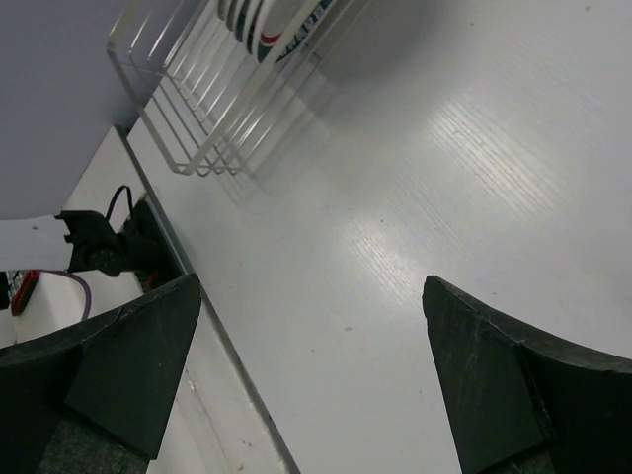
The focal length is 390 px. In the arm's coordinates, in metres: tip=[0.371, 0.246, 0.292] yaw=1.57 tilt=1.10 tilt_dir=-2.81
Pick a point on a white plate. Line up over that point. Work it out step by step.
White plate: pixel (277, 14)
Where the gripper would land: (472, 283)
Gap right in the picture ≈ -0.126 m
Gap up in the picture ≈ 0.244 m
Picture right, in the arm's axes = (cos(yaw), sin(yaw)) = (cos(1.57), sin(1.57)) = (0.001, 1.000)
Picture up, in the arm's axes = (-sin(yaw), cos(yaw)) = (-1.000, 0.001)
Move = gap right · picture right + gap up · picture up = -0.126 · (0.001, 1.000) + 0.244 · (-1.000, 0.001) = (-0.244, -0.126) m
Goal = tip + move = (0.371, 0.246) + (-0.244, -0.126) = (0.127, 0.120) m
Distance to move = √((-0.244)² + (-0.126)²) = 0.275 m
Lined up before moving (within 0.02 m)? 0.275 ≥ 0.02, so no
